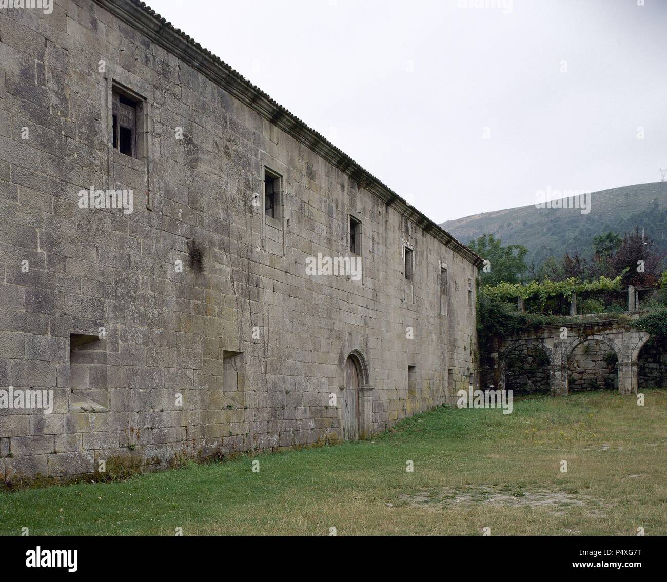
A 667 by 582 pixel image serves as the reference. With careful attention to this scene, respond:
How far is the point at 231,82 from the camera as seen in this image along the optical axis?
43.5ft

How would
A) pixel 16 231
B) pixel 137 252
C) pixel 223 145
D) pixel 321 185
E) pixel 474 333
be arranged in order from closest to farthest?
pixel 16 231
pixel 137 252
pixel 223 145
pixel 321 185
pixel 474 333

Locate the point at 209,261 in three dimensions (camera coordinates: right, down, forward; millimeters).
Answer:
(-2211, -529, 12336)

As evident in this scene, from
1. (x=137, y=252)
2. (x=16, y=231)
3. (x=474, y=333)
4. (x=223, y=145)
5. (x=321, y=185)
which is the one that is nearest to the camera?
(x=16, y=231)

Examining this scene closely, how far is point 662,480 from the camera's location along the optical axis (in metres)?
9.77

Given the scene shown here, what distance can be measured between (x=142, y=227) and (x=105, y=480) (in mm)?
3814

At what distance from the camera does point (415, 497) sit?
9.01m

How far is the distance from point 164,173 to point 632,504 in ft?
27.3

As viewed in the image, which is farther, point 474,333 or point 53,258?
point 474,333

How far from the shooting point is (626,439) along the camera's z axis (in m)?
16.3

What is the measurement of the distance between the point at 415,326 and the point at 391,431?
4.38 meters

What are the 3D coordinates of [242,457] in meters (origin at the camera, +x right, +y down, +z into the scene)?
(-1.66, 3.04, 12.65)

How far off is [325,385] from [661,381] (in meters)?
22.0

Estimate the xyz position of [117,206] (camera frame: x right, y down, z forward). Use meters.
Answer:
(-3.21, -1.26, 10.32)

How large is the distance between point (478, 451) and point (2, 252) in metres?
10.2

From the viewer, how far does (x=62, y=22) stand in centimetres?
955

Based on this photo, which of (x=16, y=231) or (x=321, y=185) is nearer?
(x=16, y=231)

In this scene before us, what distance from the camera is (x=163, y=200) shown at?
1132 cm

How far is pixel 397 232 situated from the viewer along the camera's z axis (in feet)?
71.9

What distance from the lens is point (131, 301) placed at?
1043 centimetres

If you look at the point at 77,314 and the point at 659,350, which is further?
the point at 659,350

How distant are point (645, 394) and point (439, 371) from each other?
32.7ft

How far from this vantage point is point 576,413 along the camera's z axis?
72.2ft
